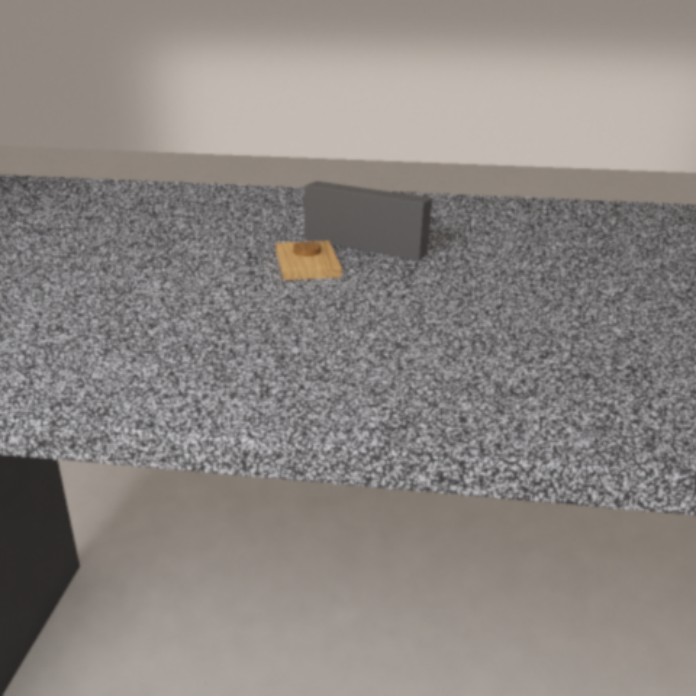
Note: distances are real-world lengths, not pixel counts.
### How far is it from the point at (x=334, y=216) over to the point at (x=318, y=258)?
7.9 centimetres

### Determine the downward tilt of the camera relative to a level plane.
27°

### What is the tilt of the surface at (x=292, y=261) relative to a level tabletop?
2°

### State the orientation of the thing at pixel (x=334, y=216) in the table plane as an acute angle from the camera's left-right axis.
28°

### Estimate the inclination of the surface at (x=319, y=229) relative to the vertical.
0°

